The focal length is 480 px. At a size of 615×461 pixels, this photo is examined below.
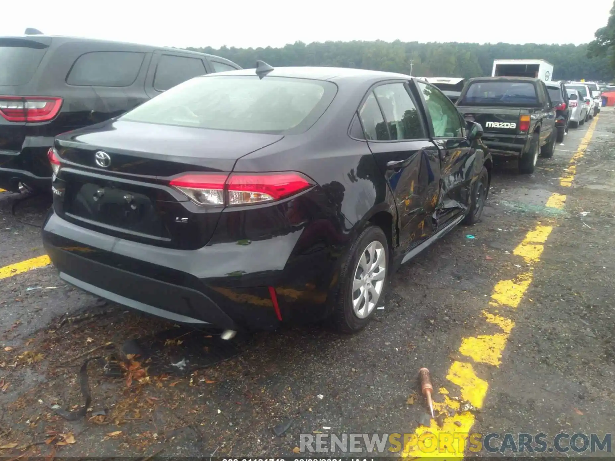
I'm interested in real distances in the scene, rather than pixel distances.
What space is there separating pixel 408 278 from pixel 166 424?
7.82 feet

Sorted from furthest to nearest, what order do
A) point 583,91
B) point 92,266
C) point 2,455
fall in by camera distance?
point 583,91, point 92,266, point 2,455

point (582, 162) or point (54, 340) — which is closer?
point (54, 340)

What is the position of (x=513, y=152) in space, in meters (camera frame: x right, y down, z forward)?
(3.50, -1.33, 8.24)

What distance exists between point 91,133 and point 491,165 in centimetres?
456

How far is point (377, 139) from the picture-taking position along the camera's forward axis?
3046mm

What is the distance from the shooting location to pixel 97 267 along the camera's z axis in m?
2.52

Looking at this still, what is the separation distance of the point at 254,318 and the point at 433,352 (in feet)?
3.99

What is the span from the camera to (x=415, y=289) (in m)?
3.85

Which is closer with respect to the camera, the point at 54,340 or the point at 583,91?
the point at 54,340

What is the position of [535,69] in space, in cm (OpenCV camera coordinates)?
(1125, -795, 2387)

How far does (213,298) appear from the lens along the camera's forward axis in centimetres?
228

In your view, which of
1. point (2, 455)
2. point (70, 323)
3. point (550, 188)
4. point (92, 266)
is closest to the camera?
point (2, 455)

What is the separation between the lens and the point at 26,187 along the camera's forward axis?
5.49 meters

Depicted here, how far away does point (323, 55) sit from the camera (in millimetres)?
56740

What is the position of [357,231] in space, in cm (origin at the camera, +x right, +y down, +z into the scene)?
(28, 0, 273)

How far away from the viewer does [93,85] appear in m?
4.95

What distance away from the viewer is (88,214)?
257cm

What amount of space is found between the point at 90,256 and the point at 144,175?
0.59m

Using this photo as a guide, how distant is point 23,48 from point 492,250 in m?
4.95

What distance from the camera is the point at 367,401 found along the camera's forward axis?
2500 mm

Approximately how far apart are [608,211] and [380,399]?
5436mm
